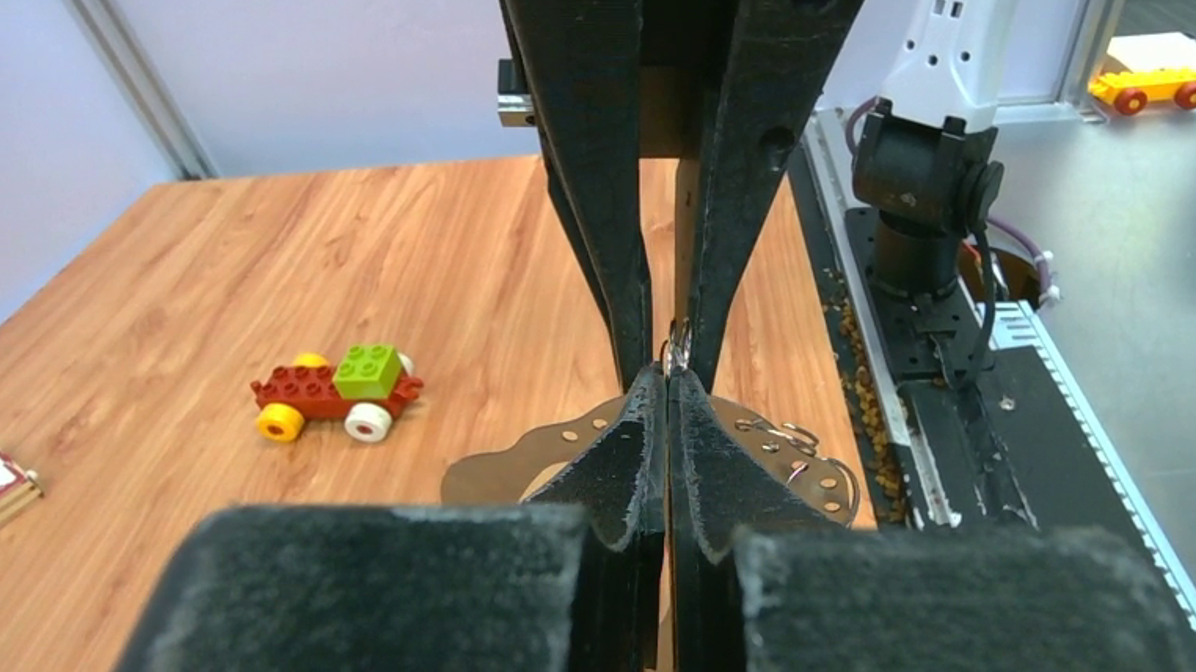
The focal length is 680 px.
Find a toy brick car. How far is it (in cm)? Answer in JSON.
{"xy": [361, 393], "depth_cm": 44.5}
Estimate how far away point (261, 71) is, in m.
0.744
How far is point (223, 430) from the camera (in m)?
0.475
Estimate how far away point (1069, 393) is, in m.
0.441
